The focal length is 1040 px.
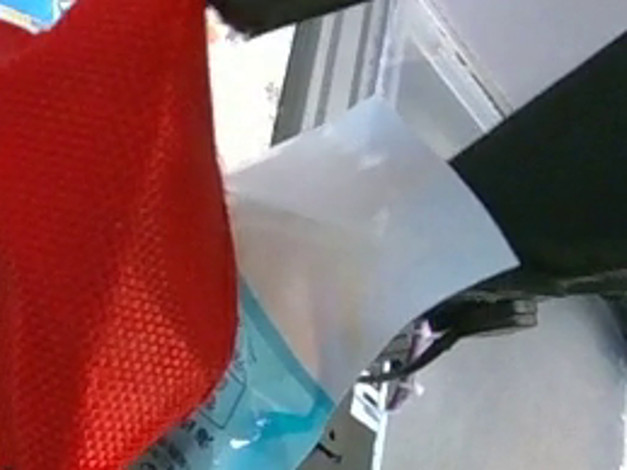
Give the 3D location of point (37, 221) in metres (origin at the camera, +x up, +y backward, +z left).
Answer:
(0.002, -0.108, 0.029)

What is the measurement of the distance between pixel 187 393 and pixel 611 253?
0.179 ft

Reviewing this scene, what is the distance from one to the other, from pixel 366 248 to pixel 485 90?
812 mm

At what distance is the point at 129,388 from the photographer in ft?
0.358

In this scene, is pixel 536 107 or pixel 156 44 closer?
pixel 156 44

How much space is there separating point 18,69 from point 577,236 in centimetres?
7.1

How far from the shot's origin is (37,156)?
10.9 cm

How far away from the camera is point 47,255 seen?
108 millimetres

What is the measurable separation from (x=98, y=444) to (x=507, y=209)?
64 millimetres

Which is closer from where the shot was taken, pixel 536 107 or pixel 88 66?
pixel 88 66

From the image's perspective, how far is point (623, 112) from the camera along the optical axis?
14.8 centimetres

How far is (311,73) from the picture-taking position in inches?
27.86

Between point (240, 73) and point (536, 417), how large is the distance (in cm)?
39.7

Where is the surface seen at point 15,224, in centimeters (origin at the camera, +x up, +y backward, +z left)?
(0.2, -10.9, 3.1)

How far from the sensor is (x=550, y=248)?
5.49 inches

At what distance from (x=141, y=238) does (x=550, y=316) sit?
860 millimetres

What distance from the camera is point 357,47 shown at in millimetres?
765

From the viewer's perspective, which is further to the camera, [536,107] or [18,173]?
[536,107]

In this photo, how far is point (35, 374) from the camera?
0.348 feet

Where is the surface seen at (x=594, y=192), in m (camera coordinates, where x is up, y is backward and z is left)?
(0.005, -0.142, -0.033)

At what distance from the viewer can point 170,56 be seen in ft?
0.359
